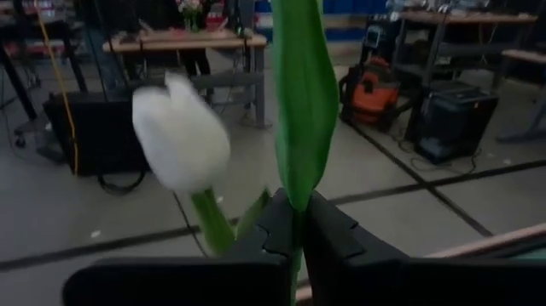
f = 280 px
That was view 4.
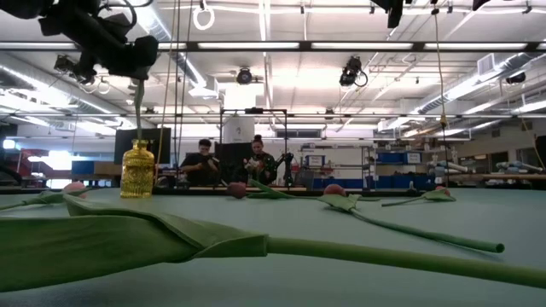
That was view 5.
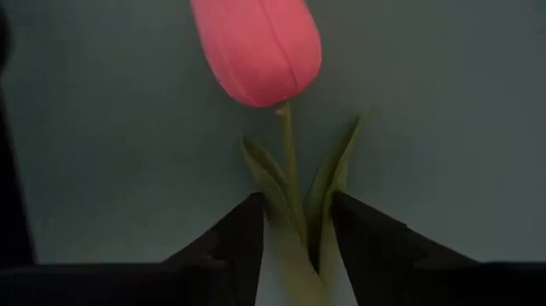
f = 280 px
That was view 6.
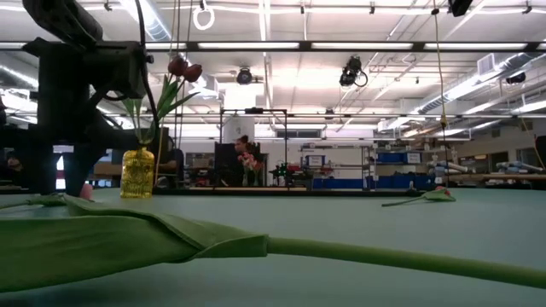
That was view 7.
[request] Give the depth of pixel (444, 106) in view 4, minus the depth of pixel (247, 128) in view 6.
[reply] 2.04 m
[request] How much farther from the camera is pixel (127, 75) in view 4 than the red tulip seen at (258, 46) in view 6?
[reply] 2.19 m
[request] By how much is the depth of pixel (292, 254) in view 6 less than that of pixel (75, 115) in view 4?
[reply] 1.66 m
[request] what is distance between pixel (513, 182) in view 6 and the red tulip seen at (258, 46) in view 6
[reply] roughly 0.12 m
